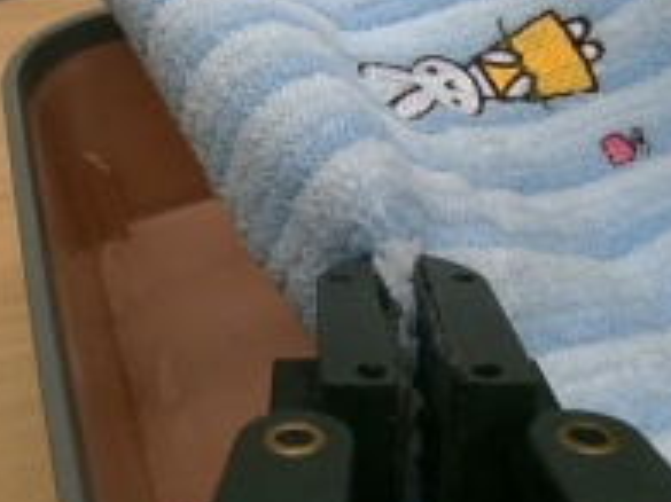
Query: Work out how far the embroidered rabbit seen at [473, 77] is from the camera's viewpoint. Roughly is fine.
Result: About 0.18 metres
Query: Roughly how far is the embroidered rabbit seen at [473, 77] from the surface at [118, 187] in the actual scene? Roughly is fine.
Result: About 0.16 metres
Query: What depth would a depth sensor at the camera report for the surface at [459, 56]? Roughly is fine.
Result: About 0.18 metres
Query: depth of the surface at [63, 221]
Roughly is fine.
Result: About 0.22 metres
Query: Of the surface at [645, 163] and the surface at [259, 307], is the latter farther from the camera?
Result: Yes
Query: Which is further into the scene, the surface at [135, 397] or the surface at [184, 146]?
Result: The surface at [184, 146]
